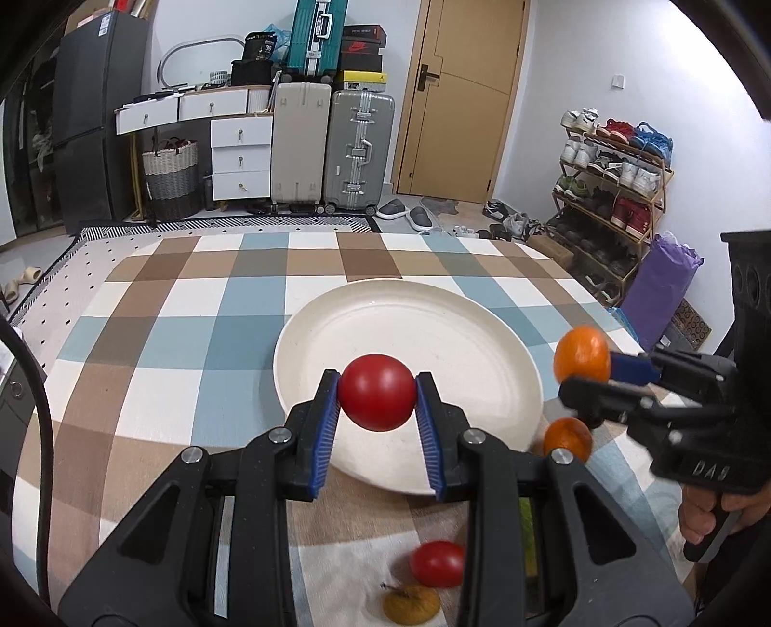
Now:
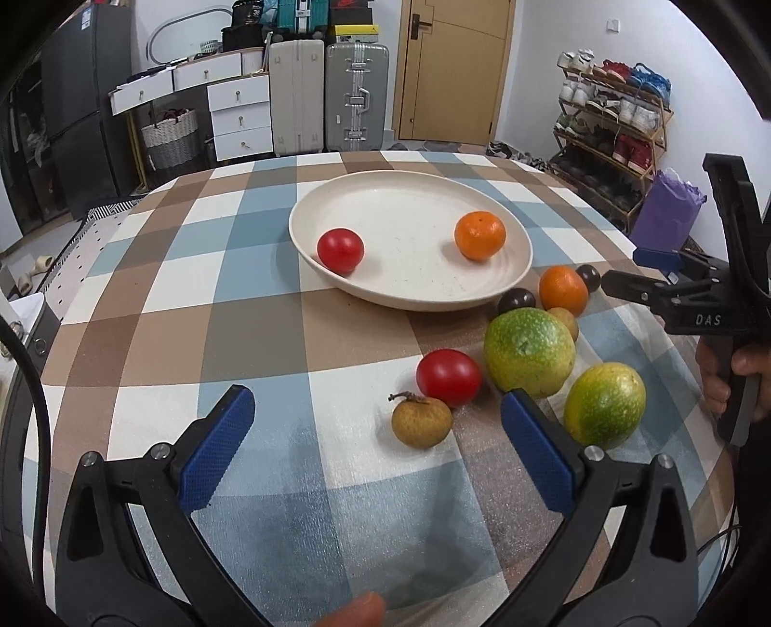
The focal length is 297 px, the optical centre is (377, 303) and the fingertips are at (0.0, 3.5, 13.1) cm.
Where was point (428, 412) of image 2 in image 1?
[419, 607]
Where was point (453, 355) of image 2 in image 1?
[449, 550]
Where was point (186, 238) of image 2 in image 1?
[161, 338]
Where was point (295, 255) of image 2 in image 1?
[278, 404]
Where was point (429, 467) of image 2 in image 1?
out of view
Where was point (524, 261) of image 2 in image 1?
[533, 404]
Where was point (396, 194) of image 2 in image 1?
[397, 307]
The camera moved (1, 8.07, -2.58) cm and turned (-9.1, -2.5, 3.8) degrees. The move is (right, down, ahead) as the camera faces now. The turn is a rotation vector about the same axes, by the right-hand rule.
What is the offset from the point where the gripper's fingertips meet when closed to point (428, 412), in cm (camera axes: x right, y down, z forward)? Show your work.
Match in image 1: (419, 607)
Lens distortion: too large to triangulate
Depth ≈ 13.3 cm
Right of the camera ≈ 2.4 cm
Down from the camera ≈ 5.2 cm
Offset = (right, down, depth) - fingertips = (2.4, 5.2, 13.3) - (0.0, 3.5, 13.1) = (2.4, 1.7, 0.2) cm
Would the fingertips close on that exact spot? maybe
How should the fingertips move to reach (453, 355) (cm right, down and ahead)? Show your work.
Match in image 1: (449, 550)
Lens distortion: too large to triangulate
Depth ≈ 15.5 cm
Right of the camera ≈ 4.1 cm
Down from the camera ≈ 2.8 cm
Offset = (right, down, depth) - fingertips = (4.1, 2.8, 15.5) - (0.0, 3.5, 13.1) = (4.1, -0.7, 2.4) cm
Would the fingertips close on that exact spot? no
